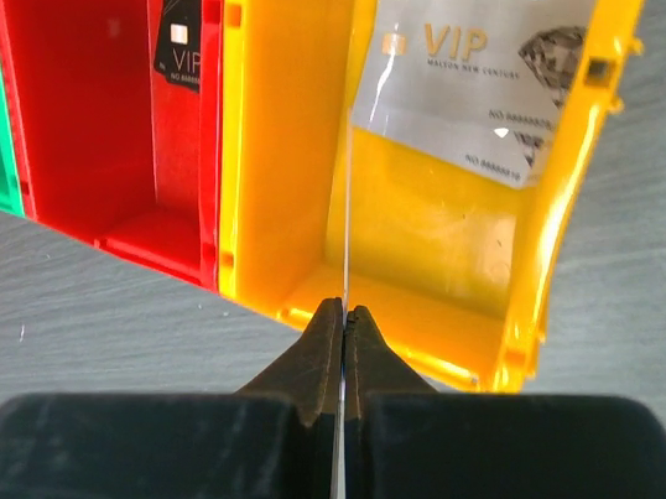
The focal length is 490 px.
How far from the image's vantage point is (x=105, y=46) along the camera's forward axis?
0.248 meters

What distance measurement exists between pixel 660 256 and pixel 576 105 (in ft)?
0.358

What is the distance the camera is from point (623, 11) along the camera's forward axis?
11.3cm

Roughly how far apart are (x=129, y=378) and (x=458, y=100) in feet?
1.111

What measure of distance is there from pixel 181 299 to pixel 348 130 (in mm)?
177

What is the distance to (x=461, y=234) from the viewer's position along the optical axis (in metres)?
0.227

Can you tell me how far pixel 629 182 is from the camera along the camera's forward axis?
0.631 ft

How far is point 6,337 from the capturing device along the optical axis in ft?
1.538

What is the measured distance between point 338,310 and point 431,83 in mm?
120

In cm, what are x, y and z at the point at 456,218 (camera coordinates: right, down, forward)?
(5.8, -1.5, 22.5)

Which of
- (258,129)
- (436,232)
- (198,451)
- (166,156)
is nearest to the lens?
(198,451)

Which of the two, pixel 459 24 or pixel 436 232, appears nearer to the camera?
pixel 459 24

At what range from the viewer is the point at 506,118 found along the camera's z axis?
0.649 ft

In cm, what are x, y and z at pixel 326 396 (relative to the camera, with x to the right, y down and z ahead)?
(-0.1, 2.3, 7.7)

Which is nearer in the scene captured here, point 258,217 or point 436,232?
point 258,217

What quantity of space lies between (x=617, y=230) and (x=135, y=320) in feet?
1.060

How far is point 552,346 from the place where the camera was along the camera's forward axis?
228mm

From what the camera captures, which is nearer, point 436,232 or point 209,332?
point 436,232

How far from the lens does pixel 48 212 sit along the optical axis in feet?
0.813

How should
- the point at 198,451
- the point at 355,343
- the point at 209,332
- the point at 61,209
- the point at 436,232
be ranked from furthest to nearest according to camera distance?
the point at 209,332 → the point at 61,209 → the point at 436,232 → the point at 355,343 → the point at 198,451

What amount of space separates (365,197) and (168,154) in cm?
12.5

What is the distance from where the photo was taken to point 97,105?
0.831ft

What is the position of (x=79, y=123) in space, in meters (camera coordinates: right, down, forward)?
(-0.127, -0.064, 0.248)
